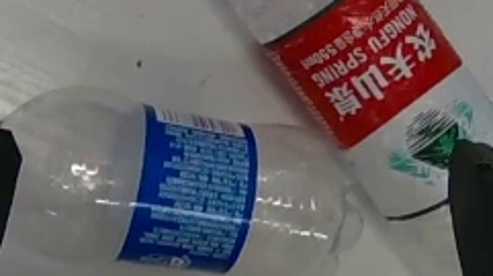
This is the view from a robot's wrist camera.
Is the red-white label too broad to fit between fingers with a 30 mm opening? (yes/no)
yes
Does the red-white label have to shift right or left so it's in the horizontal middle of the photo?
left
